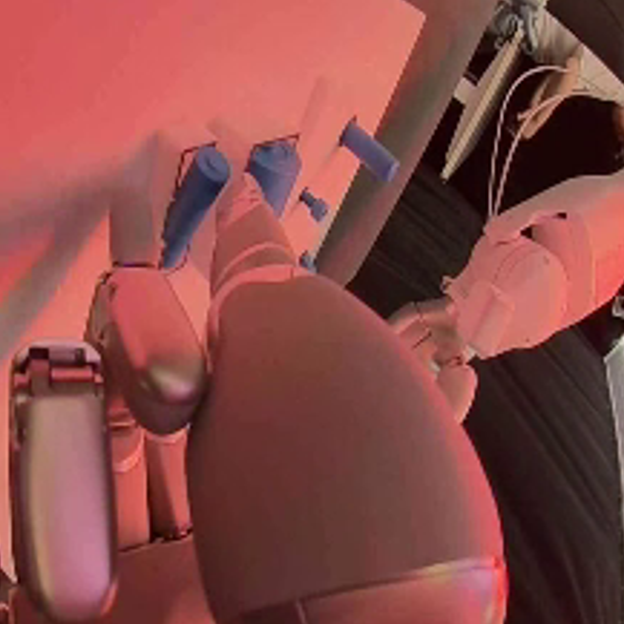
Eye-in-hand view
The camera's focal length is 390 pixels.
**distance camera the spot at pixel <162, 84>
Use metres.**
0.113 metres.

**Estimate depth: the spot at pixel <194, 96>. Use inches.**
5.1 inches.

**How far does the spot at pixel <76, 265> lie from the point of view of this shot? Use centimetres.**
12.2 centimetres.

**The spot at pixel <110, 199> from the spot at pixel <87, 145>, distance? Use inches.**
0.9 inches.

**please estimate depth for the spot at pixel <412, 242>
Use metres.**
1.856 metres.

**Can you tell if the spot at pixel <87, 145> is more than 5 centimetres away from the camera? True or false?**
True.

